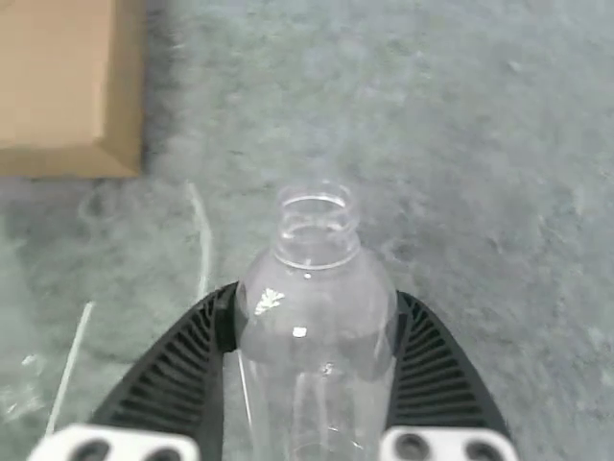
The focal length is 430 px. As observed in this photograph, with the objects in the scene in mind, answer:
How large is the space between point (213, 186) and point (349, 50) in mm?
135

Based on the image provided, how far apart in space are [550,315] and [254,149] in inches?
8.02

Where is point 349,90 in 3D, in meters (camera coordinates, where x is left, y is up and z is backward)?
(-0.023, 0.094, -0.291)

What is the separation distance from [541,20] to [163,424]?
352mm

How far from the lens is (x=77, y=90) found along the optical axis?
8.58 inches

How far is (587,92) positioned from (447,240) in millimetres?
148

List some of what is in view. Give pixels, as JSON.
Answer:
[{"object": "clear bottle", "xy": [315, 288]}]

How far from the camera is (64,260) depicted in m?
0.25

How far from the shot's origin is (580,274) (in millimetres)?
258

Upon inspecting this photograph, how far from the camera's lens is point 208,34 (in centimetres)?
30.3

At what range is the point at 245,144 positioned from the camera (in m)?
0.28

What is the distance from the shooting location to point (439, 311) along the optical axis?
0.25 metres

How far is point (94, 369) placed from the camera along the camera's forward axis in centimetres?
23.6

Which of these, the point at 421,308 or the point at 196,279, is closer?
the point at 421,308

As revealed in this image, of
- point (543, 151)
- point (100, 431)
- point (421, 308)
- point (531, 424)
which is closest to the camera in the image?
point (100, 431)

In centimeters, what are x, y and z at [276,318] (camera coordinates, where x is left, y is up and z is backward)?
(1.1, -2.4, -11.8)

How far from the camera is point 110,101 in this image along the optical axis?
22.7 centimetres

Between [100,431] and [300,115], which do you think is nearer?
[100,431]
